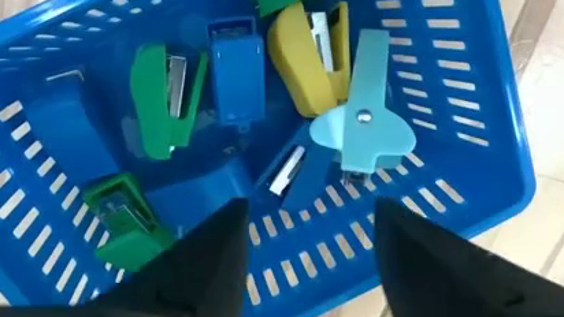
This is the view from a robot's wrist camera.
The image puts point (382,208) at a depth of 10.1 cm.
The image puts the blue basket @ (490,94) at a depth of 13.1 cm.
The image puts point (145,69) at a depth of 13.9 cm.
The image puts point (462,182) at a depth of 15.4 cm.
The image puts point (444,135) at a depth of 16.2 cm.
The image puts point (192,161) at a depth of 17.1 cm.
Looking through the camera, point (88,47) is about 14.5 cm away.
